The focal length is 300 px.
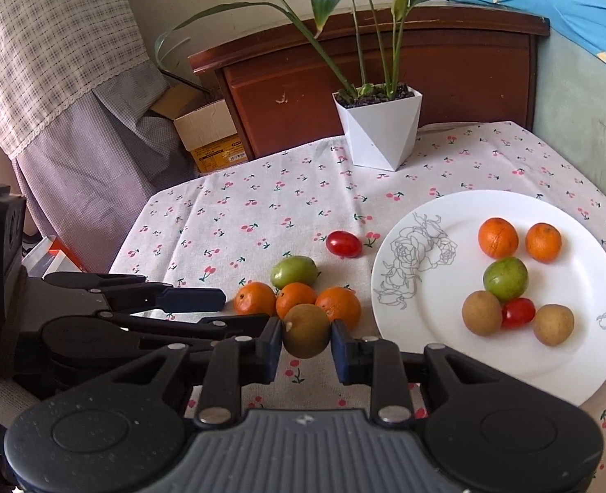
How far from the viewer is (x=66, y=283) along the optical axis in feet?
0.51

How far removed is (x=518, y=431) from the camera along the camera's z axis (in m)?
0.04

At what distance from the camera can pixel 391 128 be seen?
29.4cm

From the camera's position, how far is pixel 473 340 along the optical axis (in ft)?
0.54

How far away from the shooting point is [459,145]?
13.40 inches

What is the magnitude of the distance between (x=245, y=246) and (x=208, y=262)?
4.0 centimetres

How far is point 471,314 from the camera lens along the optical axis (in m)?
0.16

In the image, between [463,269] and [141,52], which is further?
[141,52]

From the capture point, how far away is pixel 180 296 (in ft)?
0.68

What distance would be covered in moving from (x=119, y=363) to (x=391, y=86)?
33.1 cm

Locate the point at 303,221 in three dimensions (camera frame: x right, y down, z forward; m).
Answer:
(0.001, -0.024, 0.298)

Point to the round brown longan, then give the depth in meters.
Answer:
[306,331], 0.131 meters

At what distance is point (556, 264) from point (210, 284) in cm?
29.4

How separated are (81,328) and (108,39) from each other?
54.5cm

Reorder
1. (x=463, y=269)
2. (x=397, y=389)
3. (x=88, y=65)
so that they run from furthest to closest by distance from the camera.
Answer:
(x=88, y=65) → (x=463, y=269) → (x=397, y=389)

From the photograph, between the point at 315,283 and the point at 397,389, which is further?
the point at 315,283

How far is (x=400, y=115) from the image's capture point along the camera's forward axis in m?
0.29

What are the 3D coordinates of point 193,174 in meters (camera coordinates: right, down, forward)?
(-0.224, -0.149, 0.590)
